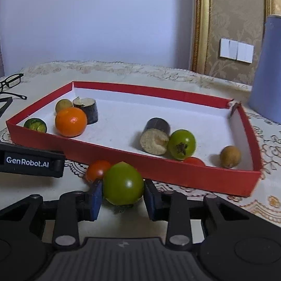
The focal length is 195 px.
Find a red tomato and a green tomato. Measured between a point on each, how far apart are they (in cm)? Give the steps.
Red tomato: at (98, 170), depth ≈ 17.2 cm
Green tomato: at (123, 183), depth ≈ 12.4 cm
Gap in the image plane ≈ 2.3 cm
Depth gap = 17.2 − 12.4 = 4.8 cm
Straight-line distance = √(gap in the image plane² + depth gap²) = √(2.3² + 4.8²) = 5.3 cm
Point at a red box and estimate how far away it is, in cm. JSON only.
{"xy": [151, 169], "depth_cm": 17.7}
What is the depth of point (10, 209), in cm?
7.3
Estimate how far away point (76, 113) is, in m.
0.24
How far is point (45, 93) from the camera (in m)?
0.42
